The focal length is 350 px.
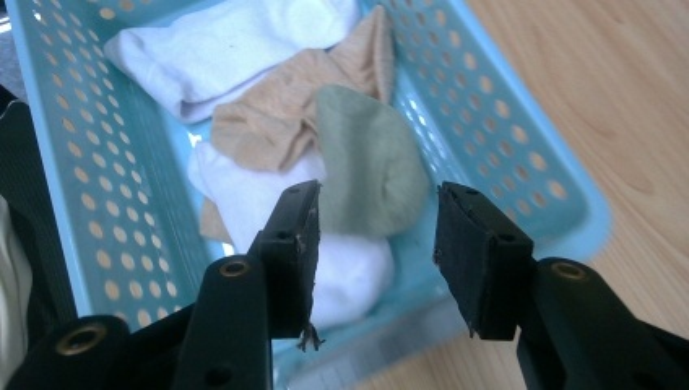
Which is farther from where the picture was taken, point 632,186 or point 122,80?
point 122,80

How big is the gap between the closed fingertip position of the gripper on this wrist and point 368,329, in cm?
5.4

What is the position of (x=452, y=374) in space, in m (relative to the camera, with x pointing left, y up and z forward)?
(-0.062, -0.103, 0.201)

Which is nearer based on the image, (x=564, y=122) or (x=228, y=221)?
(x=228, y=221)

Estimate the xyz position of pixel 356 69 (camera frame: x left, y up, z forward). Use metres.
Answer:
(-0.009, 0.086, 0.243)

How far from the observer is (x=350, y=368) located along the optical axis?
0.130 m

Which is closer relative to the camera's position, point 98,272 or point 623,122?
point 98,272

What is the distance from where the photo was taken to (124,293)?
16.2 cm

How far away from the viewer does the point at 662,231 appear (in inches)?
8.56

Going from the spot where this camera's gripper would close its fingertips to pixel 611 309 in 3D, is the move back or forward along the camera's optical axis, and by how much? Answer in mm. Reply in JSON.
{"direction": "back", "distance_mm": 55}

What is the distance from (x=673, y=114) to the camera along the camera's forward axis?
0.238 meters

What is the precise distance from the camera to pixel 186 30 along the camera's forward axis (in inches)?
10.20

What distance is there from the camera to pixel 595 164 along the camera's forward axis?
0.757ft

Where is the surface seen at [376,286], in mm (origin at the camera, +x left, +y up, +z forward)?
(-18, -52, 199)

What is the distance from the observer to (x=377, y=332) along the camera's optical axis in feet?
0.442

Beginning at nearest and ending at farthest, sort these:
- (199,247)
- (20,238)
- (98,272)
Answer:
(98,272) < (199,247) < (20,238)

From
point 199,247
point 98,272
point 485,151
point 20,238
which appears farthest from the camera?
point 20,238

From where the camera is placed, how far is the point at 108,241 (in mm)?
167

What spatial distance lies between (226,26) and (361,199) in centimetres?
17.4

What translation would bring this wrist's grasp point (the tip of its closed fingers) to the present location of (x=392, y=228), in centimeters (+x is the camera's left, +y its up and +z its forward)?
(-1.8, -1.2, 8.3)

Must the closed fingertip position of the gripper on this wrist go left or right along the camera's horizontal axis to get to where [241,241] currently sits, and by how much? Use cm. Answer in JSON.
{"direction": "left", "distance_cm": 6.7}

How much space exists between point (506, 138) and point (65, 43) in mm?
260

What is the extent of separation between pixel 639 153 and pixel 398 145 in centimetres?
16.9

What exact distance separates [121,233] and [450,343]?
7.50 inches

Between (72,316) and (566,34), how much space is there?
0.400 metres

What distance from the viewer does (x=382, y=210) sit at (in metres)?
0.193

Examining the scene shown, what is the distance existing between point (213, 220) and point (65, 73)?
4.54 inches
